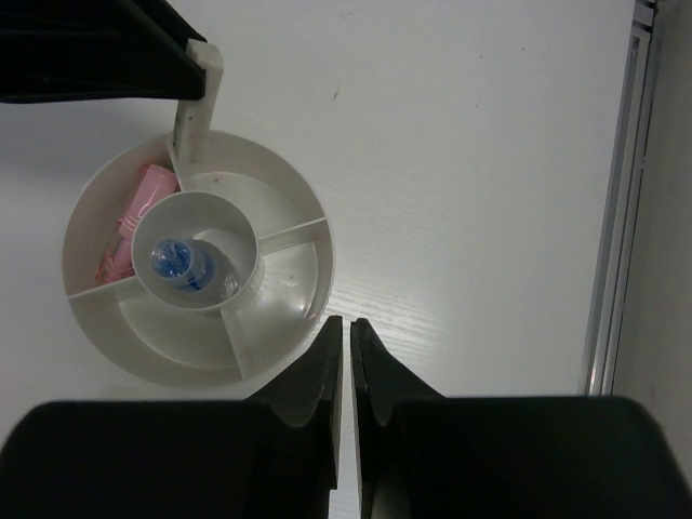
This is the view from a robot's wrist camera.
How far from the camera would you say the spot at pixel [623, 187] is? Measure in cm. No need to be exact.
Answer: 42
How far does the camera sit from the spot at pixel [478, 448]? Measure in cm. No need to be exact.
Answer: 3
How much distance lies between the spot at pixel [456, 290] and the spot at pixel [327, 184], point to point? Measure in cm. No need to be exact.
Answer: 14
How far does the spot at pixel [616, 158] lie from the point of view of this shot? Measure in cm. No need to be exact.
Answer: 41
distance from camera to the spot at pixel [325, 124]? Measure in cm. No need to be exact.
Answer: 36
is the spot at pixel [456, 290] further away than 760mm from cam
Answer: nope
